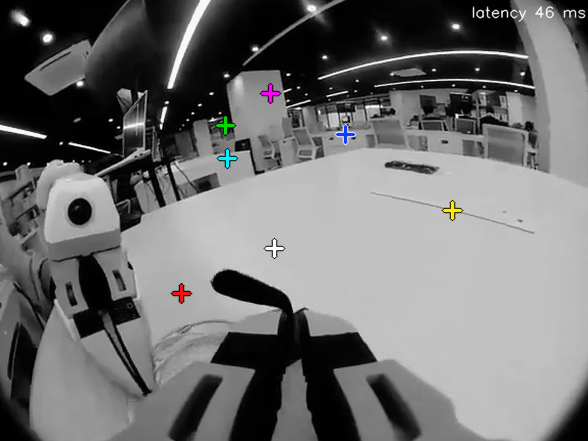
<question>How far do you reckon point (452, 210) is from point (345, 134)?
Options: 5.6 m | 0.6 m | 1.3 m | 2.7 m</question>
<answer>2.7 m</answer>
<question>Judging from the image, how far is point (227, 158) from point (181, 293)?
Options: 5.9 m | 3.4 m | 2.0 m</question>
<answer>2.0 m</answer>
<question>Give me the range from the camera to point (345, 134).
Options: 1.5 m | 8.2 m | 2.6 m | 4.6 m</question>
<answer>2.6 m</answer>
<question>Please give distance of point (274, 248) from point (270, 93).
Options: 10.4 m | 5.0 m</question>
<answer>5.0 m</answer>
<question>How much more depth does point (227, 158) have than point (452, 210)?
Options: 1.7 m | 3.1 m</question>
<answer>1.7 m</answer>
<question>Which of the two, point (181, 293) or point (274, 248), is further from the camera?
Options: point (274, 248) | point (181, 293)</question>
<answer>point (274, 248)</answer>
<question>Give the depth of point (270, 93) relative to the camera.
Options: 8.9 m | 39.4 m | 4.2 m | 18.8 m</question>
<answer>4.2 m</answer>
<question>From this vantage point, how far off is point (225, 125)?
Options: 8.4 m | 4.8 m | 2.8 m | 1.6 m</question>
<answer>4.8 m</answer>
